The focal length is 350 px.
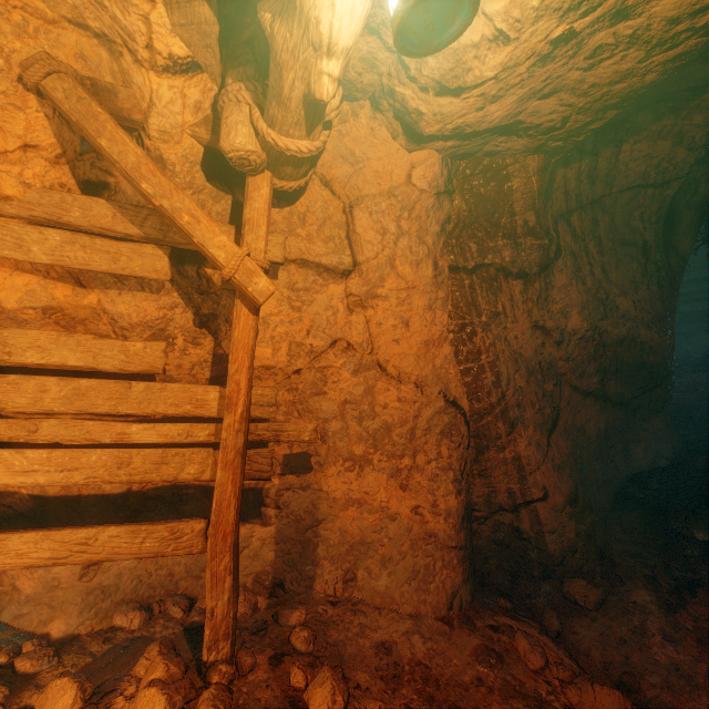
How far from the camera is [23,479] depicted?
2350mm

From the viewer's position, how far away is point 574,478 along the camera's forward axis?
4.06m

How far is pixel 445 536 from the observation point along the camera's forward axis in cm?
338

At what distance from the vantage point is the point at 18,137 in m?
2.24

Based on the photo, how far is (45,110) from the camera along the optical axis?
2.25 meters

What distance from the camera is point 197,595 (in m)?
3.37

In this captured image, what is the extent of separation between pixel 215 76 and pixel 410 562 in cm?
416

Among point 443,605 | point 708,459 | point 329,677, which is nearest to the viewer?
point 329,677

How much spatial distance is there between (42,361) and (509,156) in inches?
169

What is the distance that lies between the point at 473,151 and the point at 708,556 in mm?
4712

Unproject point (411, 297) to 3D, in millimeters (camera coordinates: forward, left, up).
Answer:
(3623, -583, 583)

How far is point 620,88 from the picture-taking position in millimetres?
2697

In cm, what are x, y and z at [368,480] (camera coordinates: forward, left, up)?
(352, -14, -125)

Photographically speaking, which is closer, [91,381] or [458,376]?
[91,381]

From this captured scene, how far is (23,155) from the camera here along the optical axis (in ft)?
7.54

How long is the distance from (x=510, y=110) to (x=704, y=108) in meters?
2.47

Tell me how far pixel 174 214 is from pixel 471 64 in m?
2.20

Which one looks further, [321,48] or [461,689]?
[461,689]

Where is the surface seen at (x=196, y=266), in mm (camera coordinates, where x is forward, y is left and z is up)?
(3043, 1355, 756)

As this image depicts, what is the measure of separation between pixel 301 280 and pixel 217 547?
2283mm

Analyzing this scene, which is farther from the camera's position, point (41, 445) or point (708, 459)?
point (708, 459)

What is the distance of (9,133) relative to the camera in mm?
2209

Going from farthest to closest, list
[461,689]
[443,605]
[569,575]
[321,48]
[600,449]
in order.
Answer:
1. [600,449]
2. [569,575]
3. [443,605]
4. [461,689]
5. [321,48]
